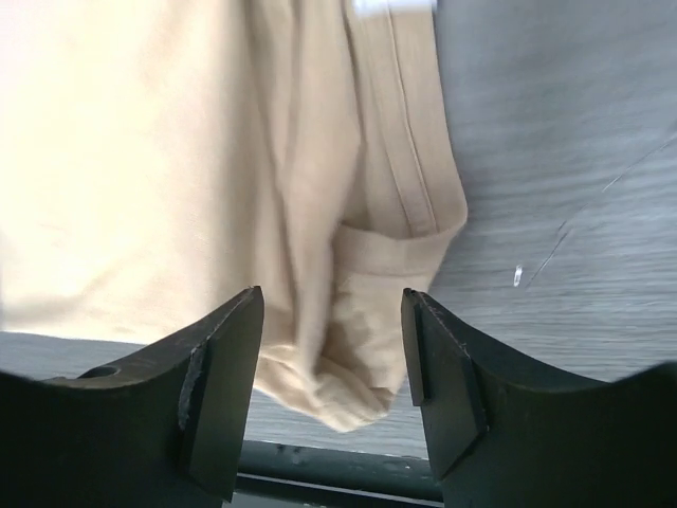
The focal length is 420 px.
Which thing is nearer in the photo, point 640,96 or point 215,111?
point 640,96

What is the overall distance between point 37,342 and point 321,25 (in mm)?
291

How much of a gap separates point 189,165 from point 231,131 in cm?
2.3

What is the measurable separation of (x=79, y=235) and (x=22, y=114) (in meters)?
0.062

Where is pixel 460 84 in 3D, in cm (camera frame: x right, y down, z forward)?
(4.4, -6.2, 15.1)

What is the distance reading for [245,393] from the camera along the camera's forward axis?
0.411 ft

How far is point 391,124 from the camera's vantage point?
163 millimetres

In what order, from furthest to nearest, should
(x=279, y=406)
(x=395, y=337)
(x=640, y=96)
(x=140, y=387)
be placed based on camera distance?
1. (x=279, y=406)
2. (x=395, y=337)
3. (x=640, y=96)
4. (x=140, y=387)

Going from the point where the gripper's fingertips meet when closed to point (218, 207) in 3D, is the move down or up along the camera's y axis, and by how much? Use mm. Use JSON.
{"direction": "up", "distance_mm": 37}

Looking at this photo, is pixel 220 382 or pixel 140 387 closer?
pixel 140 387

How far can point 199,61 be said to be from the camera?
15.6cm

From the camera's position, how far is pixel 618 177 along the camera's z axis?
14.2 cm

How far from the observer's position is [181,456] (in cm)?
7.7

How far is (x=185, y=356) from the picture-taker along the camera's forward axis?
0.084 meters

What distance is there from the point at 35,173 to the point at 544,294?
243mm

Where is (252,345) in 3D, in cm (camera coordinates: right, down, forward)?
(-2.9, 3.0, 13.4)

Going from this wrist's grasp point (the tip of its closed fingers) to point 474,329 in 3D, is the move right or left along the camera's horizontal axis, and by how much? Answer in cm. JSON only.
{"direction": "right", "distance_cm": 3.6}

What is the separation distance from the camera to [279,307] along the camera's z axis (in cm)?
18.1

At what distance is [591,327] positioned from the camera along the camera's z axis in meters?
0.160

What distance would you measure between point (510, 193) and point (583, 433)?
0.399 ft

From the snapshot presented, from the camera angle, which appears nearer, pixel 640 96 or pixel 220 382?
pixel 220 382

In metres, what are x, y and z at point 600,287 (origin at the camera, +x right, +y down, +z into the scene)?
(0.098, 0.013, 0.155)

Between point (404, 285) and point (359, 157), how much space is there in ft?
0.184

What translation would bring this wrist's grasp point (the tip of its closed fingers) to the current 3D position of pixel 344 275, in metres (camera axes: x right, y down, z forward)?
(0.005, -0.009, 0.026)

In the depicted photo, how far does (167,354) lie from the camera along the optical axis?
8.6 centimetres

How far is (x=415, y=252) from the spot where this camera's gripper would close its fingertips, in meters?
0.042

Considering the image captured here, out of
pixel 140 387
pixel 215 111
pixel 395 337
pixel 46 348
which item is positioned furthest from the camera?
pixel 46 348
